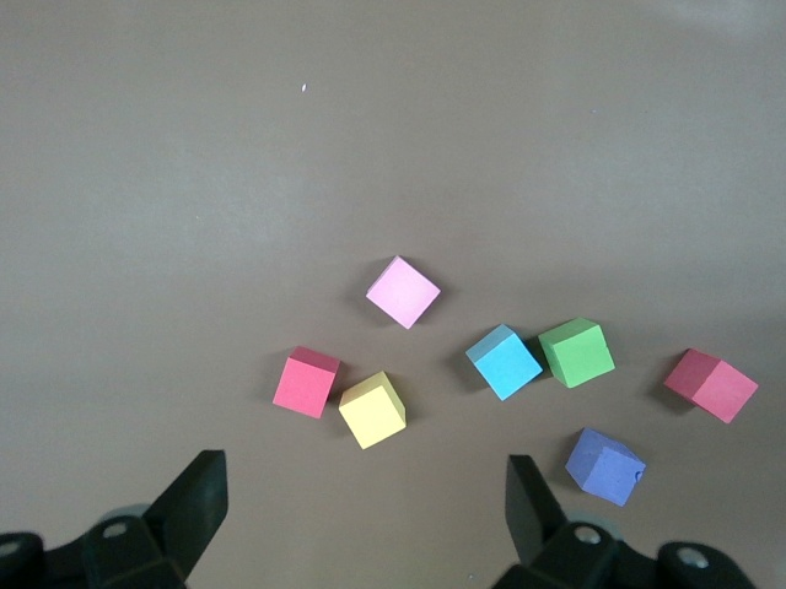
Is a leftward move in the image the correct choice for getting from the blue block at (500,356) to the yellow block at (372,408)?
yes

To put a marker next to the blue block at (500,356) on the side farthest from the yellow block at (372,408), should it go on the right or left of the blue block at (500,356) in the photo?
right

